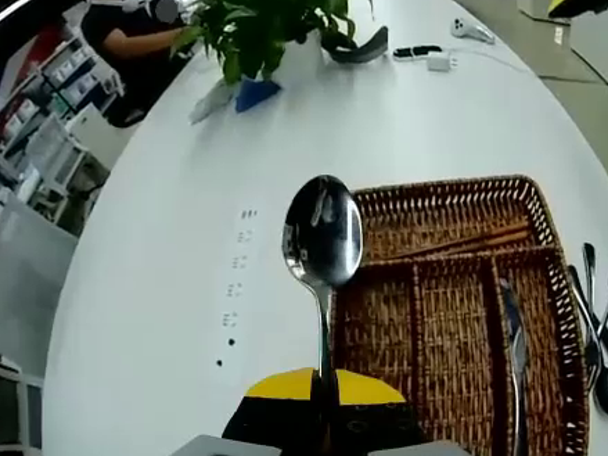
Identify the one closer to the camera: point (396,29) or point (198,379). point (198,379)
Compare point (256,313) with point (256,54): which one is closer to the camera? point (256,313)
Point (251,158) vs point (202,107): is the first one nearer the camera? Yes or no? yes
